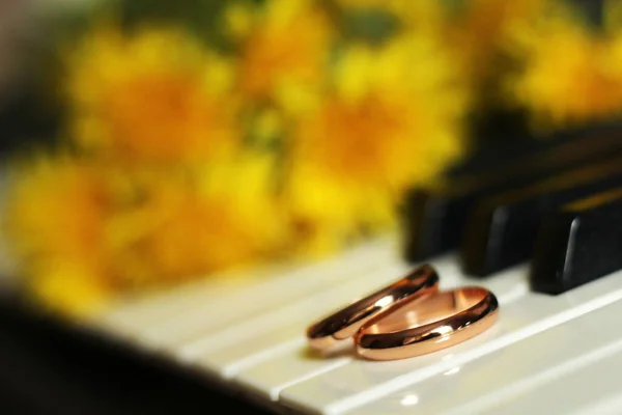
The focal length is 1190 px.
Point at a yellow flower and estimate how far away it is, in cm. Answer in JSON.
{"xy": [374, 138], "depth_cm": 20.4}
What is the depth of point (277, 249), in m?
0.21
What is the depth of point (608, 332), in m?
0.15
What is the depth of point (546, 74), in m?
0.20
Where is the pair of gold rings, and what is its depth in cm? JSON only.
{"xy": [406, 319], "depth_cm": 15.8}
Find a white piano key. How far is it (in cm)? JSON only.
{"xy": [247, 287], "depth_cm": 20.2}
